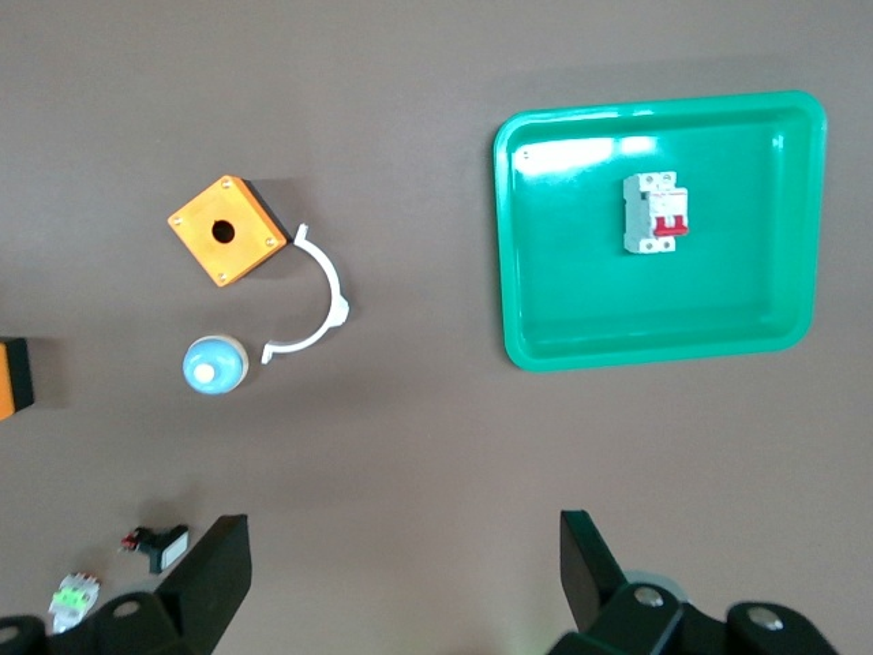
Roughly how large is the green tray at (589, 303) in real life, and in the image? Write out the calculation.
Real size ≈ 32.9 cm
Opposite edges: (500, 243), (818, 219)
Apparent size = √((818 − 500)² + (243 − 219)²) = 319 px
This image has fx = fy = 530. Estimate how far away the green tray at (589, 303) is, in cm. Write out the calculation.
Depth = focal length × real size / apparent size = 530 × 32.9 / 319 = 54.7 cm
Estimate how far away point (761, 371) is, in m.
0.60
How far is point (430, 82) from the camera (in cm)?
52.3
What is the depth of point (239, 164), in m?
0.53
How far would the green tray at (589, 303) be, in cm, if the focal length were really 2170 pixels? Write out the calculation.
Depth = focal length × real size / apparent size = 2170 × 32.9 / 319 = 223.8 cm
